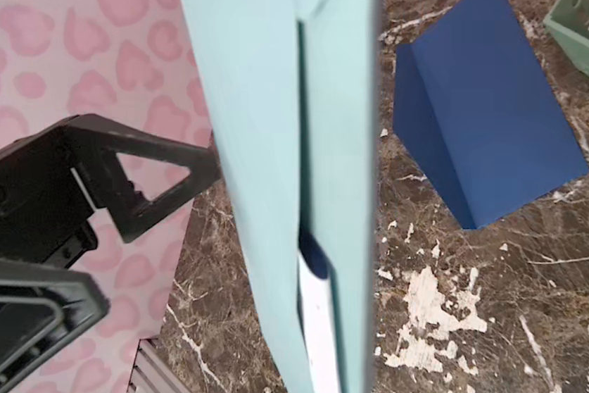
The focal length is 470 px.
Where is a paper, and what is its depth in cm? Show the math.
Pixel: (483, 132)
Edges: (431, 26), (522, 205)
Apparent span = √((522 − 431)² + (205 − 26)²) = 201 px
Real span ≈ 21.3 cm
Depth = focal length × real span ÷ apparent span = 470 × 21.3 ÷ 201 = 49.8 cm
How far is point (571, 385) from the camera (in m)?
0.379
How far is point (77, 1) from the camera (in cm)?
66.1
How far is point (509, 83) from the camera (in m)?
0.452
